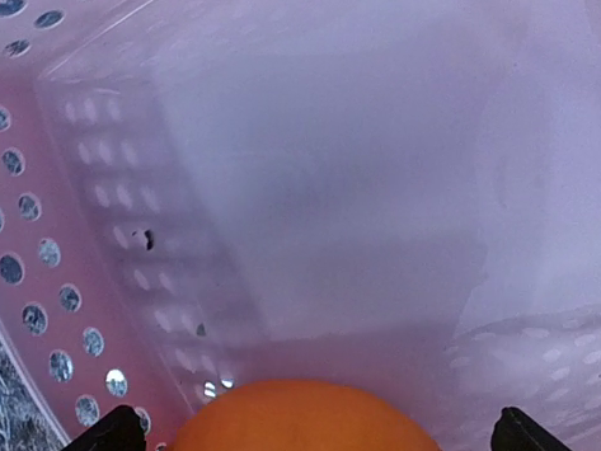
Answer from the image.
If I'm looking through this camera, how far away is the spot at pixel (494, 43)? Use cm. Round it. 10 cm
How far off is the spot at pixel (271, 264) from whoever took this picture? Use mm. 126 mm
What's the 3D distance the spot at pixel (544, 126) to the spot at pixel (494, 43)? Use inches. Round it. 1 in
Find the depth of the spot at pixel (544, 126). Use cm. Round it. 10 cm
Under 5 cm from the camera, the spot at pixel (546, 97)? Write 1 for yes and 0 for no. 0
